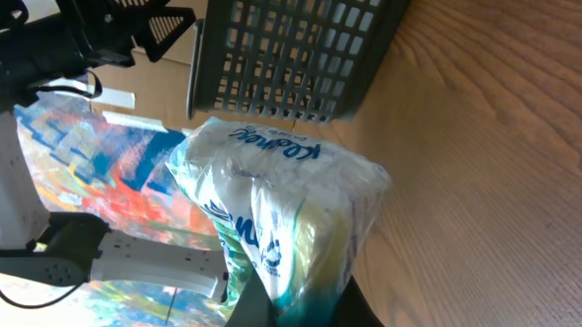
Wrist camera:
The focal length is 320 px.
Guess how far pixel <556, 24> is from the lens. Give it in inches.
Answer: 9.4 in.
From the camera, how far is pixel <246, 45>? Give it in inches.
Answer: 18.0 in.
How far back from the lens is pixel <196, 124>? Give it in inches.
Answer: 39.1 in.
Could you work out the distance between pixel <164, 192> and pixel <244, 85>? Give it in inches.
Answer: 30.4 in.
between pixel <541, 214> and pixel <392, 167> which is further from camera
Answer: Pixel <392, 167>.
